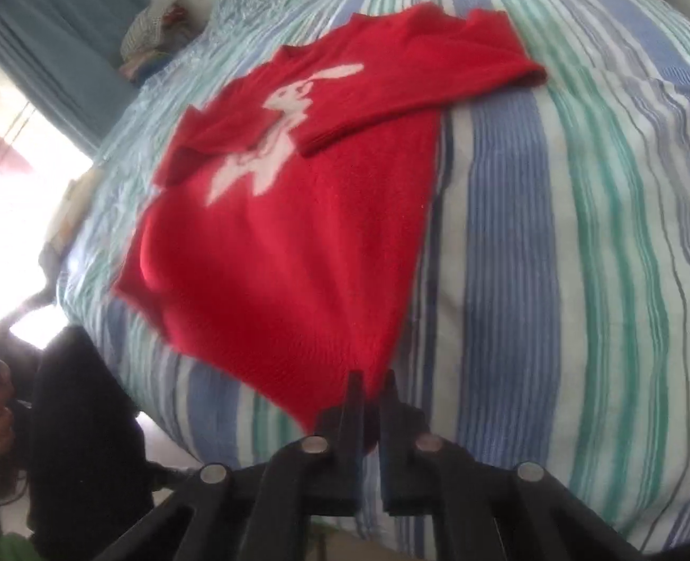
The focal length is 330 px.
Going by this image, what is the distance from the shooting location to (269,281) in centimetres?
21.6

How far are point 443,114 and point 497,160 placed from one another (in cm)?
6.7

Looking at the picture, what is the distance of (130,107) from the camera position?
1.061 metres

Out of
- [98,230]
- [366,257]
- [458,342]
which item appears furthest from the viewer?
[98,230]

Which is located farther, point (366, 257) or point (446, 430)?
point (366, 257)

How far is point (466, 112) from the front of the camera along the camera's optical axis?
0.217m

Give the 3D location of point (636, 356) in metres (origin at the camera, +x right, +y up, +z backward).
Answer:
(0.142, -0.036, -0.108)

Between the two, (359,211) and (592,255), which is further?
(359,211)

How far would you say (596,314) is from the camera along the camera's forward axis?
0.127m

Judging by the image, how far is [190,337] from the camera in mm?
216

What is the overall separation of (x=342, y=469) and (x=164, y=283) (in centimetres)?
23.7

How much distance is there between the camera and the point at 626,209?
0.135 meters

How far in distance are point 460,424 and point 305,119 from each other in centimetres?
28.9

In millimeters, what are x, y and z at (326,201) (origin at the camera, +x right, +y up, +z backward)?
(-12, 52, -214)

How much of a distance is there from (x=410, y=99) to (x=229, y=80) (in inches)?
17.31

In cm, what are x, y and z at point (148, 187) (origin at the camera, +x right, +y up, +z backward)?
(-31.7, 15.2, -44.0)

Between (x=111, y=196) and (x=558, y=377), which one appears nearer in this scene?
(x=558, y=377)

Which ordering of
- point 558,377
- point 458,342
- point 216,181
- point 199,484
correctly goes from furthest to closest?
point 216,181 → point 458,342 → point 558,377 → point 199,484

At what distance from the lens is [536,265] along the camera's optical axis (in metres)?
0.152

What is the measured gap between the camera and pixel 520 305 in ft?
0.490

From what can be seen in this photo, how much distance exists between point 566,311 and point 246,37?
92.7 cm

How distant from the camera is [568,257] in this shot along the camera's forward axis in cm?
14.4

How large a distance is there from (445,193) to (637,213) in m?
0.125
